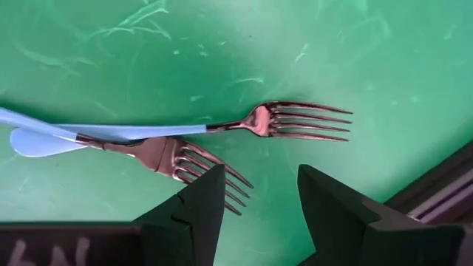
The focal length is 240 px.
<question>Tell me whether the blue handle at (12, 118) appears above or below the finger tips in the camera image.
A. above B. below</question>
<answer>A</answer>
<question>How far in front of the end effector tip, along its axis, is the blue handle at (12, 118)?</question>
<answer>2.0 cm</answer>
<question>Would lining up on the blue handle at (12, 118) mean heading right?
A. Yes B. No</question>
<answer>B</answer>
